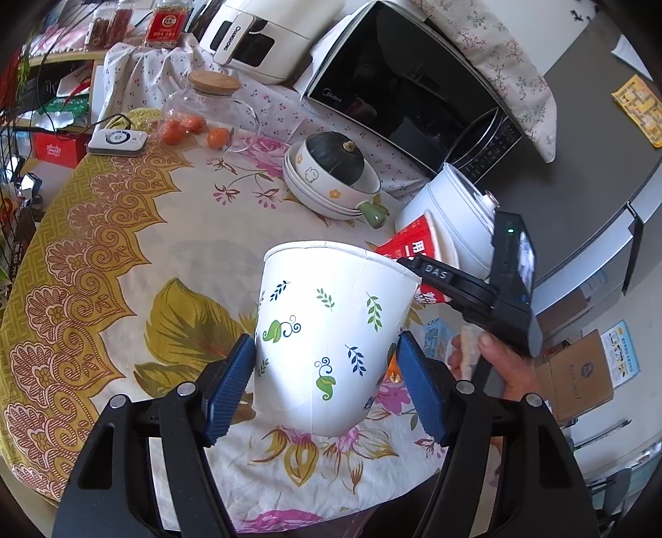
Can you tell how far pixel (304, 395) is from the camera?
About 96 millimeters.
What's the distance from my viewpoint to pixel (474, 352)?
About 187 millimeters.
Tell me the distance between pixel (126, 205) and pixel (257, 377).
About 276 millimeters.
